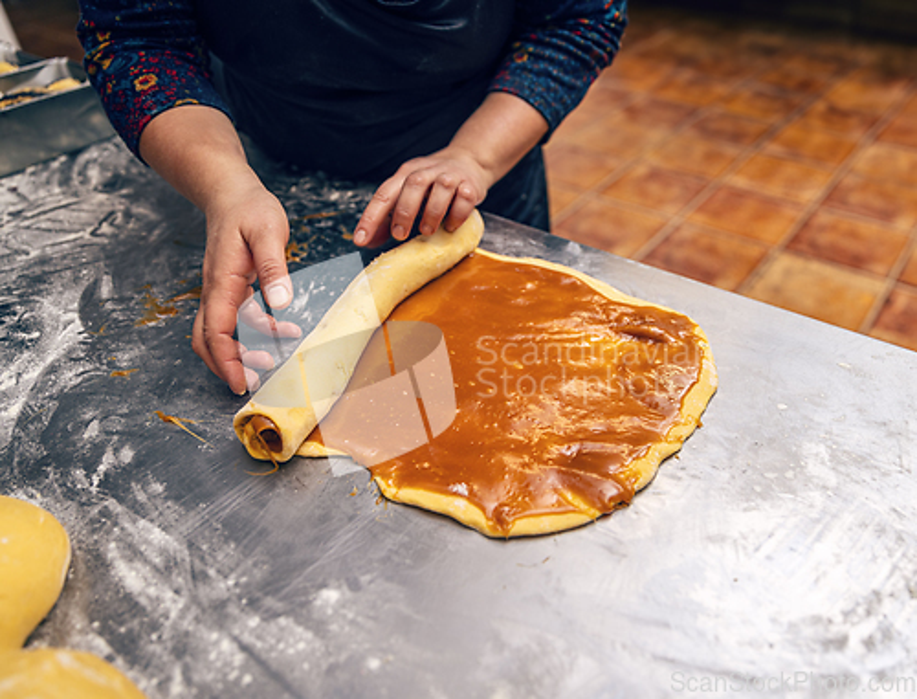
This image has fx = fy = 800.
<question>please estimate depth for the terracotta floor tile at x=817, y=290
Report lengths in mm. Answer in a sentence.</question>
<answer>In camera coordinates, the terracotta floor tile at x=817, y=290 has a depth of 1327 millimeters.</answer>
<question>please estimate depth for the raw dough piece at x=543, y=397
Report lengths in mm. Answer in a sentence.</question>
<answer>In camera coordinates, the raw dough piece at x=543, y=397 has a depth of 609 millimeters.</answer>
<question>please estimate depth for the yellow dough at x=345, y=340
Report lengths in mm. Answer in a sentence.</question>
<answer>In camera coordinates, the yellow dough at x=345, y=340 has a depth of 643 millimeters.</answer>
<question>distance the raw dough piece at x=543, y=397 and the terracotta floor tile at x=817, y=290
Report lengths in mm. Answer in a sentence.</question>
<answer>The raw dough piece at x=543, y=397 and the terracotta floor tile at x=817, y=290 sit about 903 millimeters from each other.</answer>
